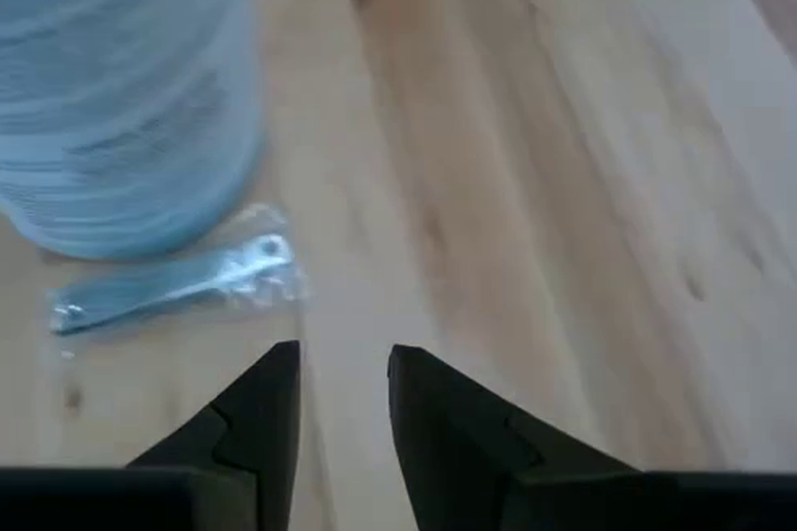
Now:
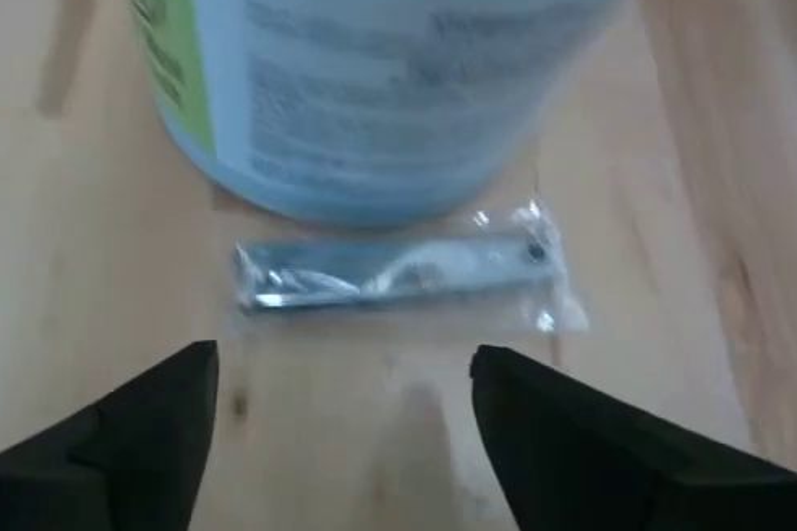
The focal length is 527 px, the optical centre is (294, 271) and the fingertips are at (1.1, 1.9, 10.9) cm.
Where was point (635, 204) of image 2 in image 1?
[351, 191]
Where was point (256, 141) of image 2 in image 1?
[33, 223]
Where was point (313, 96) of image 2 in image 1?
[40, 194]
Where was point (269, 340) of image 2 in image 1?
[87, 351]
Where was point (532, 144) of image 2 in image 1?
[266, 157]
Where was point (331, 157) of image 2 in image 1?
[92, 221]
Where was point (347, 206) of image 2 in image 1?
[137, 243]
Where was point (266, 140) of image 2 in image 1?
[36, 222]
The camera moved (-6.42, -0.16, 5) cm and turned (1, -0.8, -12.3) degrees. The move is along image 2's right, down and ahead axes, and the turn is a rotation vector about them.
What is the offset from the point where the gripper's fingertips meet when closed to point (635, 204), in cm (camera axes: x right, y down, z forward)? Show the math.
Same point in image 1: (351, 191)
Lens distortion: small
With the camera's turn undone = (351, 191) rotated by (-1, 0.8, 12.3) degrees = (373, 215)
Shift in x = 373 - 635 = -262 px
Pixels from centre = 373 - 294 = 79 px
Depth = (focal length * move right - pixels from centre * move ahead) / shift = (527 * (-6.42) - 79 * 5) / (-262) = (-3383.34 - 395) / (-262) = -3778.34 / (-262) = 14.4 cm
Right of the camera = (x - centre x) * depth / focal length = (635 - 294) * 14.4 / 527 = 9.3 cm
Down from the camera = (y - centre y) * depth / focal length = (204 - 271) * 14.4 / 527 = -1.8 cm
Offset = (right, down, depth) - fingertips = (9.3, -1.8, 14.4) - (1.1, 1.9, 10.9) = (8.2, -3.7, 3.5) cm
If I closed now, would that point be between the fingertips? no
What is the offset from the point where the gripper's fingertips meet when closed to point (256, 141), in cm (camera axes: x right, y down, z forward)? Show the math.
Same point in image 1: (33, 223)
Lens distortion: small
With the camera's turn undone = (33, 223) rotated by (-1, 0.8, 12.3) degrees = (58, 179)
Shift in x = 58 - 256 = -198 px
Pixels from centre = 58 - 294 = -236 px
Depth = (focal length * move right - pixels from centre * move ahead) / shift = (527 * (-6.42) - (-236) * 5) / (-198) = (-3383.34 - (-1180)) / (-198) = -2203.34 / (-198) = 11.1 cm
Right of the camera = (x - centre x) * depth / focal length = (256 - 294) * 11.1 / 527 = -0.8 cm
Down from the camera = (y - centre y) * depth / focal length = (141 - 271) * 11.1 / 527 = -2.7 cm
Offset = (right, down, depth) - fingertips = (-0.8, -2.7, 11.1) - (1.1, 1.9, 10.9) = (-1.9, -4.6, 0.2) cm
If I closed now, would that point be between the fingertips? no
